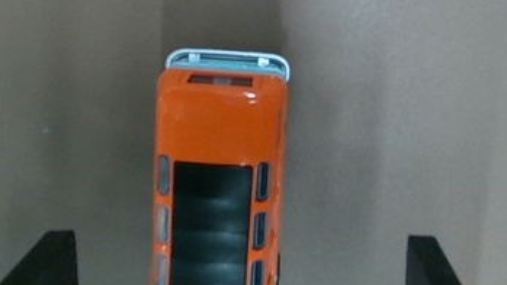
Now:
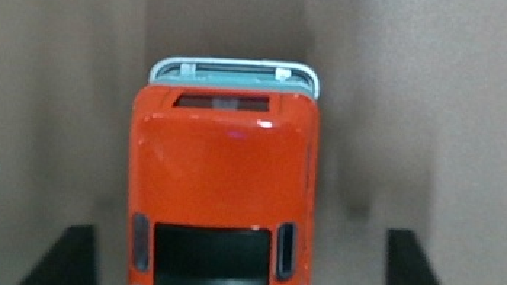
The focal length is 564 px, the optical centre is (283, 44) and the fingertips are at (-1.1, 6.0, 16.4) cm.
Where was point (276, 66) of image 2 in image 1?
[259, 56]
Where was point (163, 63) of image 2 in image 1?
[176, 52]
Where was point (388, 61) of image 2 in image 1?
[342, 53]
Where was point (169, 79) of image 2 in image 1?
[181, 64]
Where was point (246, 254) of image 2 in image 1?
[235, 182]
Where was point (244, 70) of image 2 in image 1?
[235, 58]
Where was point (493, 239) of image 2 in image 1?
[418, 187]
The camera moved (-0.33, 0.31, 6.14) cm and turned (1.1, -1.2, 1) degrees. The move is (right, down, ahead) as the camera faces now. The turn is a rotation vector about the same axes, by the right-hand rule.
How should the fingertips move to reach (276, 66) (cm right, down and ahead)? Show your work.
Match in image 1: (259, 56)
Lens distortion: small
Corrected for the turn = (259, 56) rotated by (-1.1, 1.2, -1) degrees = (271, 67)
Parallax in x = 271 - 276 = -5 px, too small to triangulate
Estimated depth: about 17.0 cm
Right of the camera = (x - centre x) * depth / focal length = (276 - 283) * 17.0 / 564 = -0.2 cm
Down from the camera = (y - centre y) * depth / focal length = (66 - 44) * 17.0 / 564 = 0.7 cm
From the fingertips = (right, down, depth) - fingertips = (-0.2, 0.7, 17.0) - (-1.1, 6.0, 16.4) = (0.9, -5.3, 0.6) cm
Between the fingers? no
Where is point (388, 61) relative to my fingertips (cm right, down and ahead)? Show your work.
Match in image 1: (342, 53)
Lens distortion: small
Corrected for the turn = (342, 53) rotated by (-1.1, 1.2, -1) degrees = (354, 63)
Parallax in x = 354 - 388 = -34 px
Pixels from centre = 354 - 283 = 71 px
Depth = (focal length * move right - pixels from centre * move ahead) / parallax = (564 * (-0.33) - 71 * 6.14) / (-34) = (-186.12 - 435.94) / (-34) = -622.06 / (-34) = 18.3 cm
Right of the camera = (x - centre x) * depth / focal length = (388 - 283) * 18.3 / 564 = 3.4 cm
Down from the camera = (y - centre y) * depth / focal length = (61 - 44) * 18.3 / 564 = 0.6 cm
From the fingertips = (right, down, depth) - fingertips = (3.4, 0.6, 18.3) - (-1.1, 6.0, 16.4) = (4.5, -5.4, 1.9) cm
Between the fingers? no
